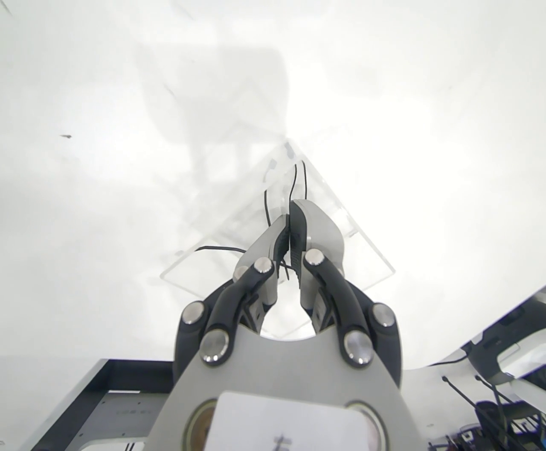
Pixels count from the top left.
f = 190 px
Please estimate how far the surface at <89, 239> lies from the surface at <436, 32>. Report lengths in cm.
Close to 23.3 centimetres.
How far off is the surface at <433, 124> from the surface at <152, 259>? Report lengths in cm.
It's about 20.9 centimetres.
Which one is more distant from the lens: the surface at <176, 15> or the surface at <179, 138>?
The surface at <179, 138>, it's more distant.
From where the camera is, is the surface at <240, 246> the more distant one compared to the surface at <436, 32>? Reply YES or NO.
YES.
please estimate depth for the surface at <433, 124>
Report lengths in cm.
I'd say 11.3 centimetres.
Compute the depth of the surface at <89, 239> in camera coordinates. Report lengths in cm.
The depth is 12.9 centimetres.
